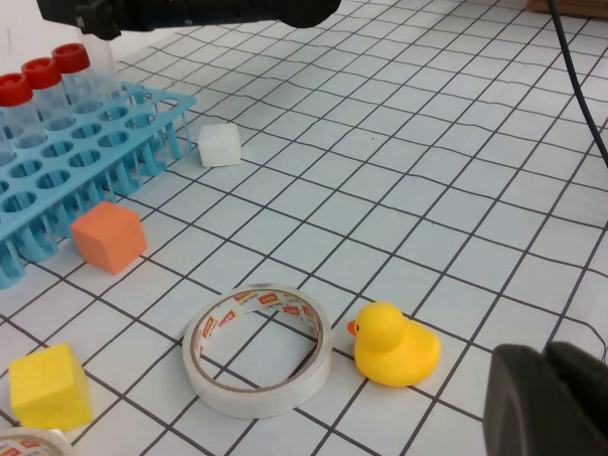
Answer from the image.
Along the viewing direction, how far away is the point at (93, 362)? Report lengths in cm. Leave out the unit.
39.6
How far is it from the point at (592, 104) over to the point at (93, 362)? Report lengths in cm. Leave out the unit.
51.4
Can you see whether the point at (3, 297) or the point at (231, 447) is farther from the camera?
point at (3, 297)
distance from camera to the point at (499, 166)? Report lengths in cm. Leave out the unit.
53.7
Is the separation between the point at (592, 104) and the camera under 40 centimeters? (yes/no)
No
What's the distance to the point at (287, 93) from the camera position? Report lengths in cm. Leave out the unit.
69.4
For this image, determine the depth of the point at (44, 438). Report lengths in cm. Leave out the unit.
32.1
